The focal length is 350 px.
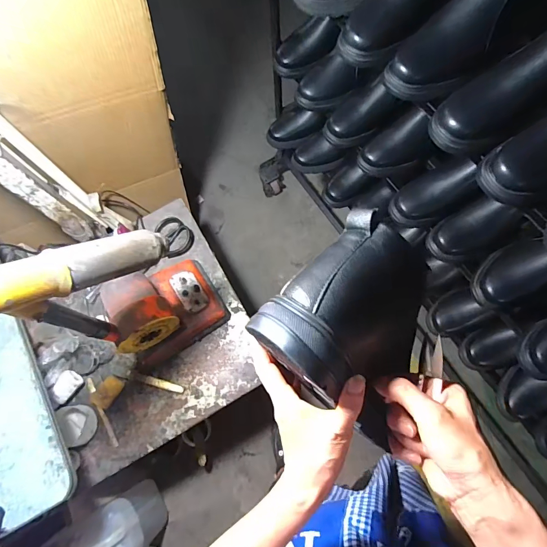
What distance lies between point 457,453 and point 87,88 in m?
0.792

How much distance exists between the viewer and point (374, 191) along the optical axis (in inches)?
36.88

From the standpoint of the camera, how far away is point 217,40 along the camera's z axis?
144.2cm

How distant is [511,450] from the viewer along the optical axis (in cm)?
100.9

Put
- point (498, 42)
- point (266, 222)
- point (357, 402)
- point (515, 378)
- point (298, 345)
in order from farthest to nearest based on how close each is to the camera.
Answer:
point (266, 222) → point (515, 378) → point (498, 42) → point (357, 402) → point (298, 345)

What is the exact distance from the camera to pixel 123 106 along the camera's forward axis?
0.747m

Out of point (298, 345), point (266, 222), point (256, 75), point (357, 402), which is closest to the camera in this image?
point (298, 345)

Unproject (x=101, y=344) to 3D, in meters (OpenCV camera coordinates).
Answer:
(-0.430, 0.179, 0.878)

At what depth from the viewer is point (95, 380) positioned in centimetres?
85.1

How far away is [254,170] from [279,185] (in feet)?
0.432

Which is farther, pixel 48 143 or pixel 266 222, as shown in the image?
pixel 266 222

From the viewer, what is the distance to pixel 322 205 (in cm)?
126.7

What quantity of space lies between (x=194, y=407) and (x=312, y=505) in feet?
2.023

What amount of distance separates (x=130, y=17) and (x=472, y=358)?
3.225 feet

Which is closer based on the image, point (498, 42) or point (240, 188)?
point (498, 42)

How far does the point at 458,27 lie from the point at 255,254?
972mm

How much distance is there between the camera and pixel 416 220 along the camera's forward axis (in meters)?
0.710

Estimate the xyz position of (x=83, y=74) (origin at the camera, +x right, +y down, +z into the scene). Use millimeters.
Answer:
(-342, -360, 633)

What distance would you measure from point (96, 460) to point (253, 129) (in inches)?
50.16

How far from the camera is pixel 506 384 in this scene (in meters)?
0.816

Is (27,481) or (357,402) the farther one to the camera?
(27,481)

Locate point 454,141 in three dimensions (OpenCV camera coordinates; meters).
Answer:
(0.261, -0.190, 0.506)

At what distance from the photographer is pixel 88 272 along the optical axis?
1.527 feet
